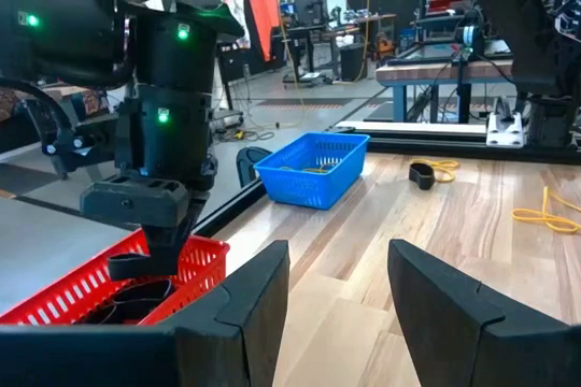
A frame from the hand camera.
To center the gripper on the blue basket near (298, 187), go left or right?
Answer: left
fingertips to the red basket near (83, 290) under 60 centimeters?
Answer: Yep
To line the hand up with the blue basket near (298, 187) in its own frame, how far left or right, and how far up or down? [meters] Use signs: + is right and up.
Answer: (-0.027, -0.085)
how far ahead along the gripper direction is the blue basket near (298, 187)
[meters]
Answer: 0.323
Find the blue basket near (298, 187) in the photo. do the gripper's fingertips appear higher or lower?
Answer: Lower
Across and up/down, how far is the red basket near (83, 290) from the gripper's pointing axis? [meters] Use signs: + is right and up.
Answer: (-0.205, -0.121)
